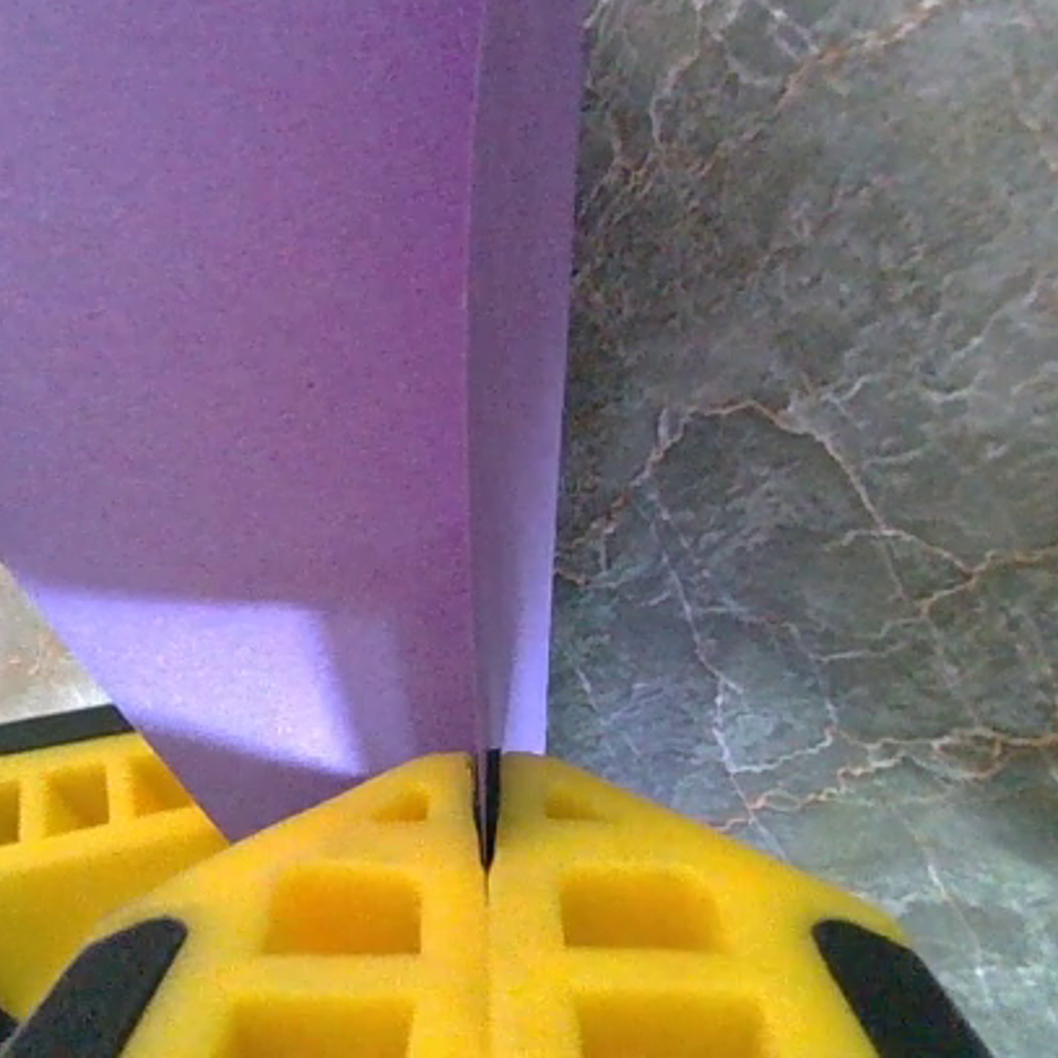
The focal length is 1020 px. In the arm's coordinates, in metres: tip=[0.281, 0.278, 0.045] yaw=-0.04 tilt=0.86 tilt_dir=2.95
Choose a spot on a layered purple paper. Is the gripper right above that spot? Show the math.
Layered purple paper: at (178, 219)
Going straight down, the gripper lands at: (695, 690)
Gap right in the picture ≈ -0.031 m
Gap up in the picture ≈ 0.052 m
Picture right, in the arm's axes = (cos(yaw), sin(yaw)) = (cos(-0.04), sin(-0.04)) = (0.999, -0.040)
Picture up, in the arm's axes = (-sin(yaw), cos(yaw)) = (0.040, 0.999)
Move = gap right × picture right + gap up × picture up = -0.031 × (0.999, -0.040) + 0.052 × (0.040, 0.999) = (-0.029, 0.053) m
Goal = tip + move = (0.281, 0.278) + (-0.029, 0.053) = (0.252, 0.331) m
Distance to move = √((-0.029)² + 0.053²) = 0.060 m
Lined up (within 0.02 m)? 0.060 ≥ 0.02, so no
